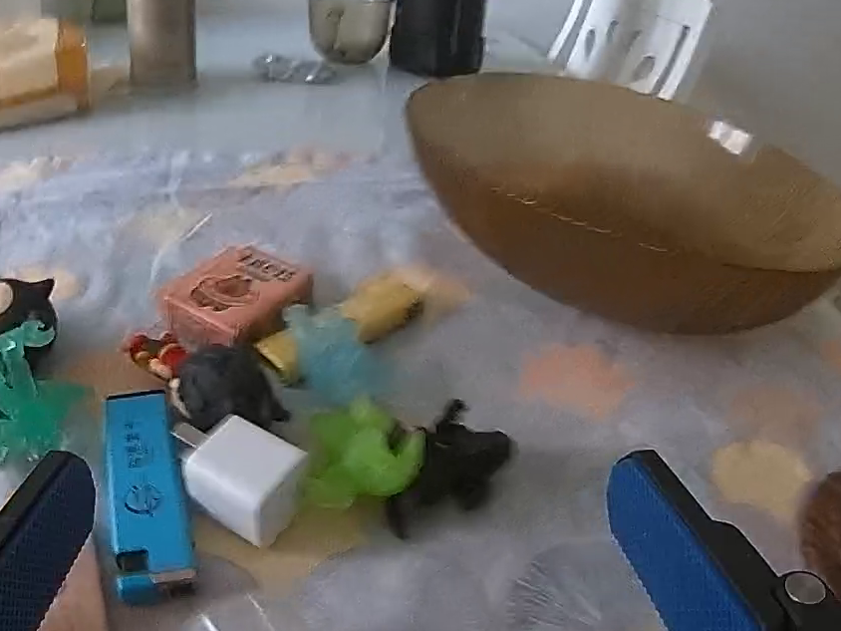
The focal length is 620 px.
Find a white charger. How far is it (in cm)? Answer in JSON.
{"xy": [242, 474], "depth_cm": 16.6}
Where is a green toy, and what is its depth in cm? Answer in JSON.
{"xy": [365, 452], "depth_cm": 17.4}
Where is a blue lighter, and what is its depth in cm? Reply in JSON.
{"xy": [148, 514], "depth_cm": 16.7}
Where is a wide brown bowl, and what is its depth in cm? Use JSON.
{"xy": [625, 204], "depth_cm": 38.2}
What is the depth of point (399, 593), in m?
0.162
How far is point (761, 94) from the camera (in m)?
1.124
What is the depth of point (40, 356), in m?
0.233
